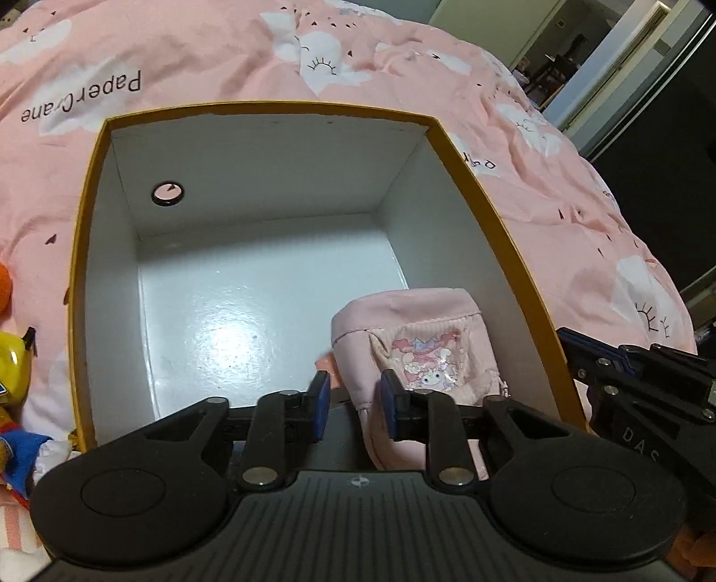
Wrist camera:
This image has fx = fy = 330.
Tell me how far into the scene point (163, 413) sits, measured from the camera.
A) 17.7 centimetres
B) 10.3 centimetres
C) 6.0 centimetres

A

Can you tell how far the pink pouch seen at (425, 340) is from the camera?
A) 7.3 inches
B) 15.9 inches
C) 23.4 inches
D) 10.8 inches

A

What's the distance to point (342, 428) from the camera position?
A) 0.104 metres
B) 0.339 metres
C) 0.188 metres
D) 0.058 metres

C

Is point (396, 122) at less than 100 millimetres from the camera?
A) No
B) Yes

A

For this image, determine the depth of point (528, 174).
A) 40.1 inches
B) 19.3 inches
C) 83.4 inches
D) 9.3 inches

B

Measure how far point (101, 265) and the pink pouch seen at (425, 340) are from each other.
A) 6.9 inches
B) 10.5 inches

A

